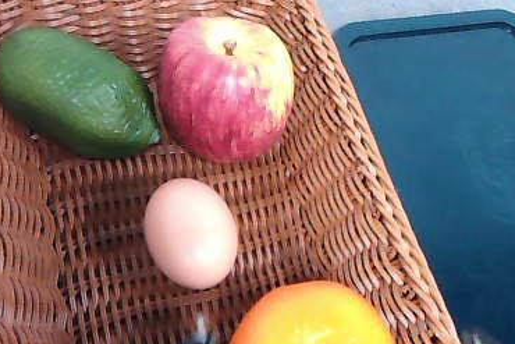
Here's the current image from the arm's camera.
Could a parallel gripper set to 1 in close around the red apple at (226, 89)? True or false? False.
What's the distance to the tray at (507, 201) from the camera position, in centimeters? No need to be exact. 41 cm.
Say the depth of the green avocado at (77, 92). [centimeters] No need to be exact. 31 cm.
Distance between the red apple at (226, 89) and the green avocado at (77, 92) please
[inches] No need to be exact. 3 in.
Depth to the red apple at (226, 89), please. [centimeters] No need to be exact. 31 cm.
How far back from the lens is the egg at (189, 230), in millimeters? 299 mm.
